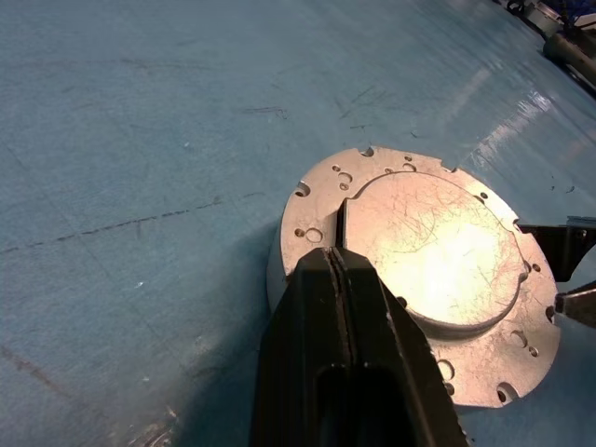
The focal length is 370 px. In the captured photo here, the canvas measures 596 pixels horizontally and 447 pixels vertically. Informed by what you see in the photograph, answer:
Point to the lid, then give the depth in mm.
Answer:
[439, 247], 117 mm

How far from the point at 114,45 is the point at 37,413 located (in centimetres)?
17.4

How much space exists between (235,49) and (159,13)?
4.9 centimetres

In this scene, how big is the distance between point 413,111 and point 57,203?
256 mm

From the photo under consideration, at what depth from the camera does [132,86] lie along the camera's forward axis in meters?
0.177

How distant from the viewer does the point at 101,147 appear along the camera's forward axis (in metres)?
0.148

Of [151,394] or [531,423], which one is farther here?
[531,423]

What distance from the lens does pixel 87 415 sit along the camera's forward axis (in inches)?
3.79

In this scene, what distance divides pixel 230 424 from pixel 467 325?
0.076 meters

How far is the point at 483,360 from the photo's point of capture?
0.102 metres

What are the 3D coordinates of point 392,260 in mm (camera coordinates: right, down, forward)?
(29, 11, 111)

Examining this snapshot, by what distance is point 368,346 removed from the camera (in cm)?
6.2

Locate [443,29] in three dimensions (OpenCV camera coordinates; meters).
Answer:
(0.190, -0.252, 0.465)

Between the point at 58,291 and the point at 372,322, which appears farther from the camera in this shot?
the point at 58,291

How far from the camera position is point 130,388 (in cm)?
10.4

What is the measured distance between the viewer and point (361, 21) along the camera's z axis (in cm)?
36.3

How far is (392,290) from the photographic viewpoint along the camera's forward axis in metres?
0.106

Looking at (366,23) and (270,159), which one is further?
(366,23)
